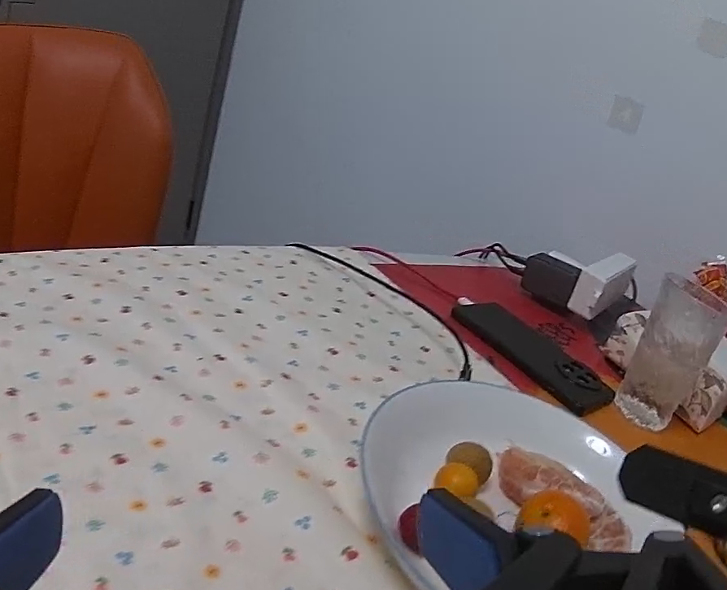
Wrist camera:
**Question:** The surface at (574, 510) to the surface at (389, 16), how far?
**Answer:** About 121.2 centimetres, straight-line.

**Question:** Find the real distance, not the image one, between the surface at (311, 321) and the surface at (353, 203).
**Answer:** About 95.3 centimetres.

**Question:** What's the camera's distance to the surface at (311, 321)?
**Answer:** It's roughly 46.7 centimetres from the lens.

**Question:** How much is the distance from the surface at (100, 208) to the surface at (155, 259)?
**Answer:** Looks like 43.8 centimetres.

